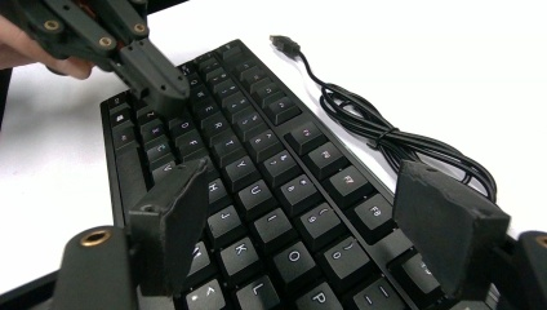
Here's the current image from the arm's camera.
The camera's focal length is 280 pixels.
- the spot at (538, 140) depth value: 6.1 in
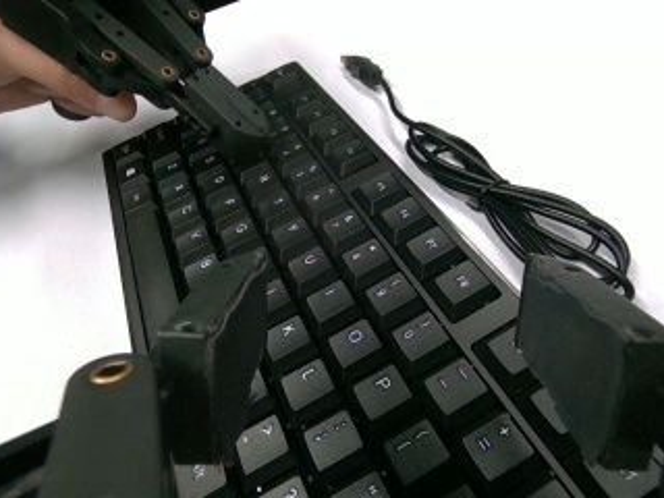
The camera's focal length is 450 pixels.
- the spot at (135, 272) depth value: 7.7 in
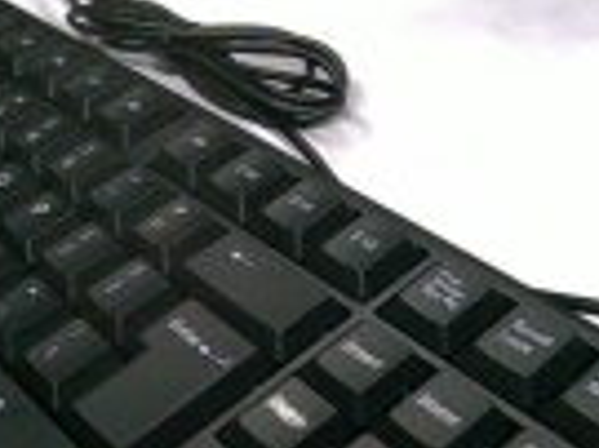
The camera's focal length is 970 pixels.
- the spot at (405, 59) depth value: 11.8 in
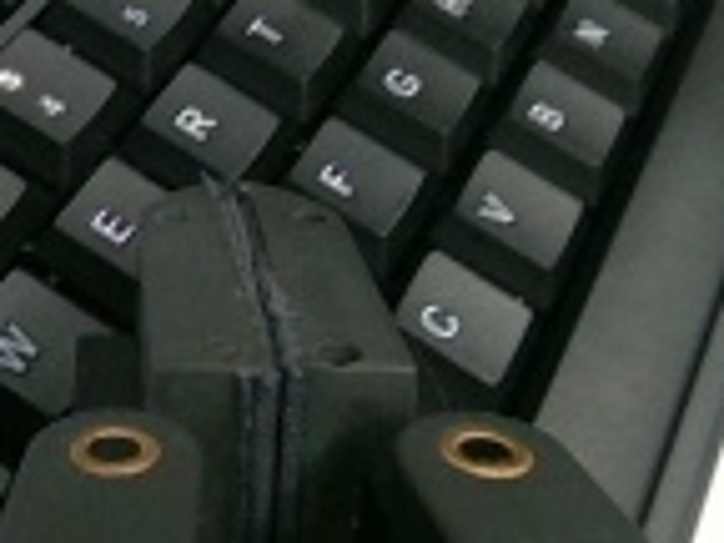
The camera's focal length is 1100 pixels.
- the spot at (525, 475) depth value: 2.8 in
